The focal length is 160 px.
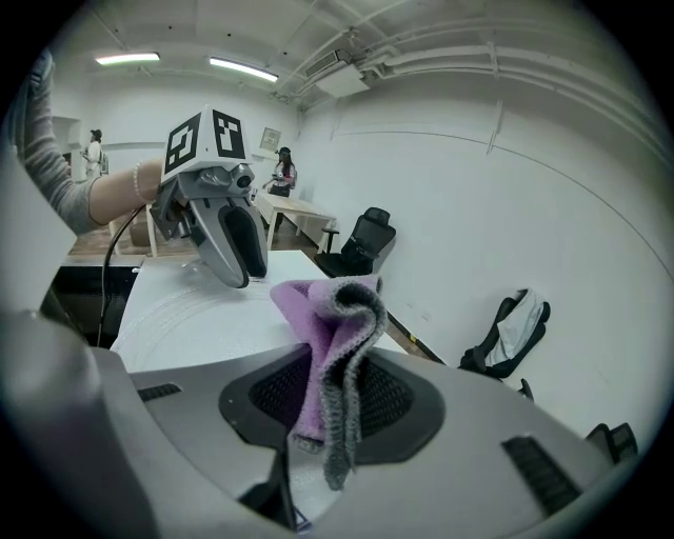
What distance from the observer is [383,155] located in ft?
5.828

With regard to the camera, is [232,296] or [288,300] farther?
[232,296]

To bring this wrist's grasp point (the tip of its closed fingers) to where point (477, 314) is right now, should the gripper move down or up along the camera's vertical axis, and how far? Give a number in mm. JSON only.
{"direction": "down", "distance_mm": 368}

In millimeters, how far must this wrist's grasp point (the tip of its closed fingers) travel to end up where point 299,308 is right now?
31

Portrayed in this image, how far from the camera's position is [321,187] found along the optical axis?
109.68 inches

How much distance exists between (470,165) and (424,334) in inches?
69.63

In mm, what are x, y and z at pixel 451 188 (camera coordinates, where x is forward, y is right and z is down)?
(1251, 1096, -759)

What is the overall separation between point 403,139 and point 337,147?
1.311 metres

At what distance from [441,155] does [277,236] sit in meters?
2.910

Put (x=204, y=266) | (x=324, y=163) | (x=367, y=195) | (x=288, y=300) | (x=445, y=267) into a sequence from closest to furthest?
(x=288, y=300) < (x=204, y=266) < (x=445, y=267) < (x=367, y=195) < (x=324, y=163)

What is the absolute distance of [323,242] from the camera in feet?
9.287

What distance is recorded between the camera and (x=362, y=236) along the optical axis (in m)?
1.883

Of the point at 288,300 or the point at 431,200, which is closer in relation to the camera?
the point at 288,300

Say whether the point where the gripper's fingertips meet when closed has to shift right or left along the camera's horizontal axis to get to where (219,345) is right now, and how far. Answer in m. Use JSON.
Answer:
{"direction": "left", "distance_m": 0.093}

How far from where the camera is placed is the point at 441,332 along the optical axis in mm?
1396

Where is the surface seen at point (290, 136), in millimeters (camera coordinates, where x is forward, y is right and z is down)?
(3466, -1271, -3528)

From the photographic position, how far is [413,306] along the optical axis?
164.7 centimetres

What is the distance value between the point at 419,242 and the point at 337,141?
7.638 feet

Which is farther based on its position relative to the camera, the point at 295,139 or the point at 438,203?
the point at 295,139

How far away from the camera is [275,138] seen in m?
3.312

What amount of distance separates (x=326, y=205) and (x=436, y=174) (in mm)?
1824

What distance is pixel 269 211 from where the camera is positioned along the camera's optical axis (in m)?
1.988

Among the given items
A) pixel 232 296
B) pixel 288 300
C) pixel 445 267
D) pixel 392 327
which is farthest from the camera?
pixel 392 327

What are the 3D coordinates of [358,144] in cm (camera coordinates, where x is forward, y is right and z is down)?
(207.0, 32.2, -188.0)

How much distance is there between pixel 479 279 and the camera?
1122mm

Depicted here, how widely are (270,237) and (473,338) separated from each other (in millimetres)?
2615

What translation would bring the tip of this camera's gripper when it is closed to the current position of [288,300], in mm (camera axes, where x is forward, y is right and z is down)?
(12, -31, -28)
